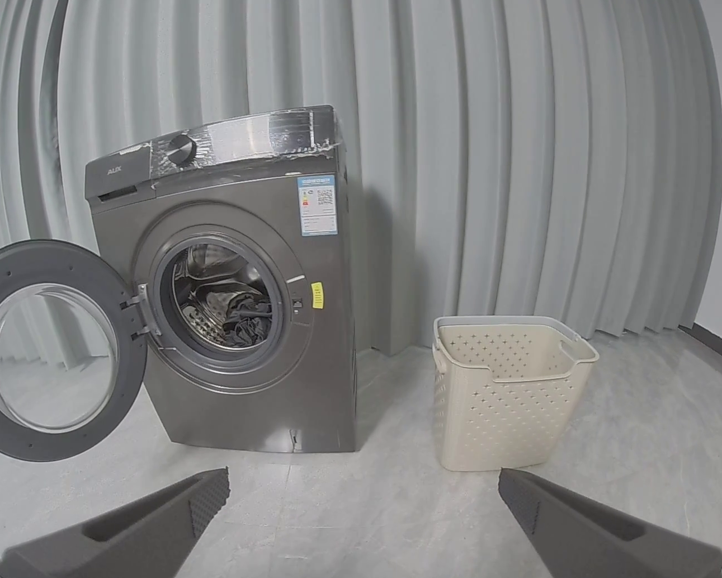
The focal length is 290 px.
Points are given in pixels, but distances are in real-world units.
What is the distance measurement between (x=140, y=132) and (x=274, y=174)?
0.942 metres

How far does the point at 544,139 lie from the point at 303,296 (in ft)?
3.670

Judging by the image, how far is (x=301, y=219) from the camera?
542 millimetres

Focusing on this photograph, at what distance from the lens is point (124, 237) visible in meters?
0.546

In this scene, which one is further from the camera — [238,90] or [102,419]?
[238,90]

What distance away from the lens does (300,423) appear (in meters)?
0.689

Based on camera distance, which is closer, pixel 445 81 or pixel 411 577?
pixel 411 577

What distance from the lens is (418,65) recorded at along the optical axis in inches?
37.09

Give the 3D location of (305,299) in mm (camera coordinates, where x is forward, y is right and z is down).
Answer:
(594, -114, 20)

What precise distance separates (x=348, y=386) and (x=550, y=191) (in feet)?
3.695

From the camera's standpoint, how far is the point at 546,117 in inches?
37.69

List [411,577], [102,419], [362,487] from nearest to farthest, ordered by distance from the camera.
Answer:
[411,577] < [102,419] < [362,487]

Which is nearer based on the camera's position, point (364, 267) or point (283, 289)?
point (283, 289)

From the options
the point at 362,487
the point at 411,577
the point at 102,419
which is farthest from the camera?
the point at 362,487

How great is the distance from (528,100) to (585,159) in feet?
1.116

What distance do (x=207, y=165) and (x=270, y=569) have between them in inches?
32.36

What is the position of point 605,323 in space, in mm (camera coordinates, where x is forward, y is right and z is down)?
(1264, 1304, 148)

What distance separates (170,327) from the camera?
2.037ft

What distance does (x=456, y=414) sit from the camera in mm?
597

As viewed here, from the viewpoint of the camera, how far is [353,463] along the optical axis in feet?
2.326

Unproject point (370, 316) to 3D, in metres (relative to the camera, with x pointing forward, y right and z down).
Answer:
(1.237, 0.040, 0.115)

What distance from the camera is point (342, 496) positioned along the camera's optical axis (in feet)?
1.983

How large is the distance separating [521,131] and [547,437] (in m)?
1.083
